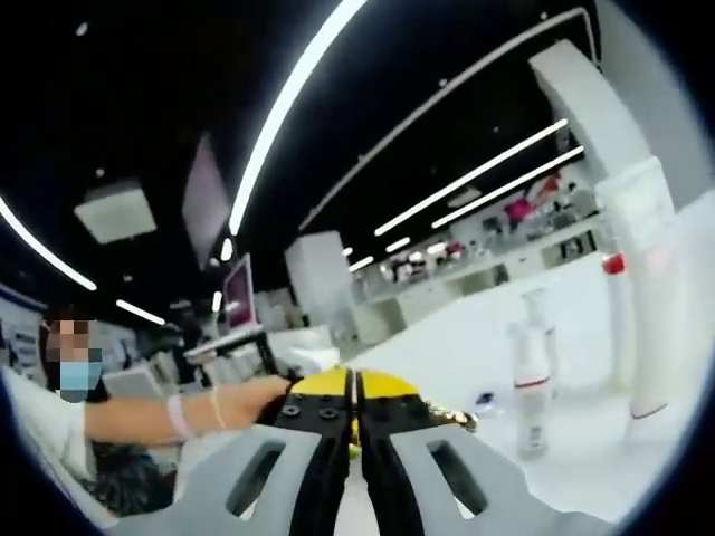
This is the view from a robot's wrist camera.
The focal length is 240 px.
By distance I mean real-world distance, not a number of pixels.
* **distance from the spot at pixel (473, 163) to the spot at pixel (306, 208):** 3.2 metres.
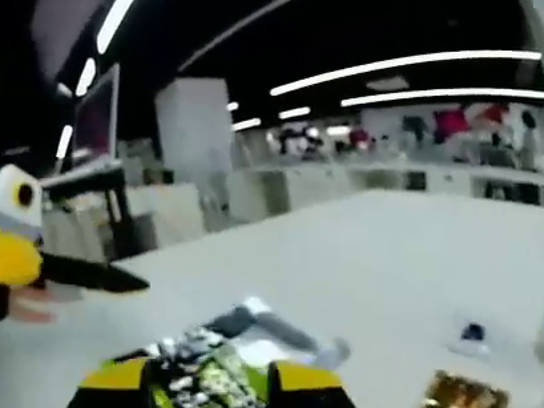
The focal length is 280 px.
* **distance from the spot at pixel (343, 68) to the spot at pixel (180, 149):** 3.1 metres.
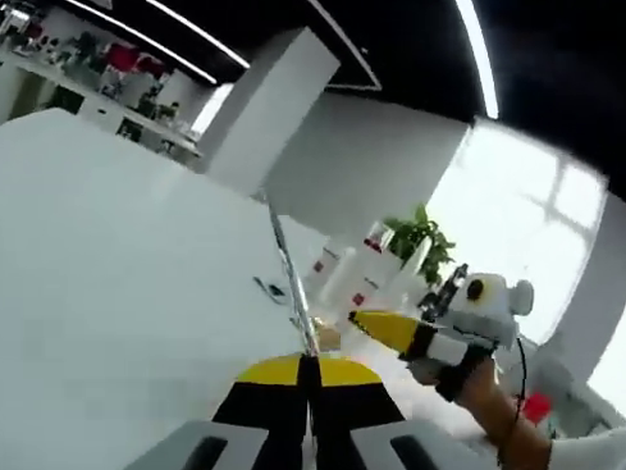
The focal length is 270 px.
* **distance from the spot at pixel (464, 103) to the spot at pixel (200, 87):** 4.5 metres.
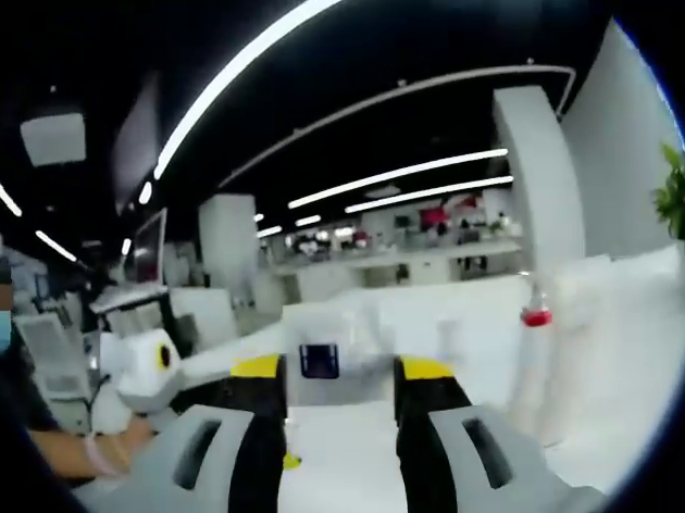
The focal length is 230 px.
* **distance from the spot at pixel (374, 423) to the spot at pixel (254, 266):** 4.3 metres.
